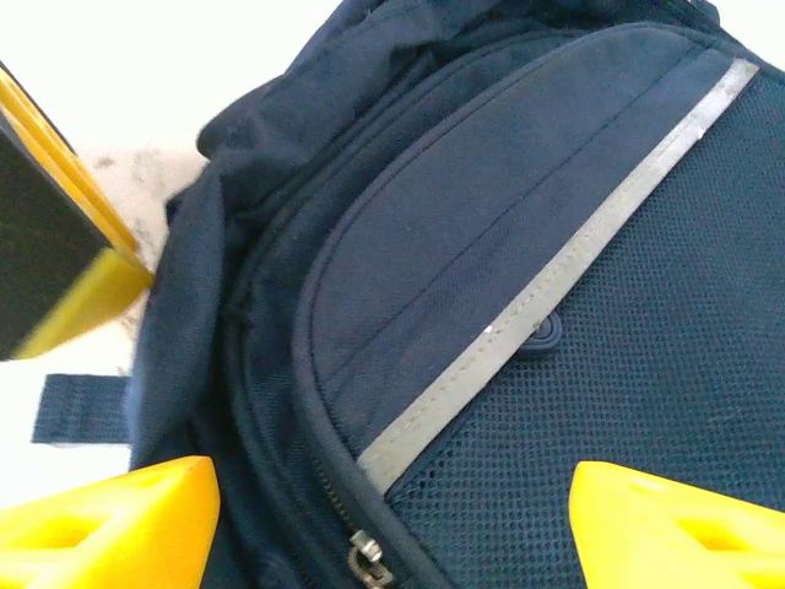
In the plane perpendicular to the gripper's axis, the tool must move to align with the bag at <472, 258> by 2.1 cm right and 2.6 cm up.
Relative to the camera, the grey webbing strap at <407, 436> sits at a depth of 10.9 cm.
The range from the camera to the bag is 13.3 cm.
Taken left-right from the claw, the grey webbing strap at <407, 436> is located 0.3 cm right.
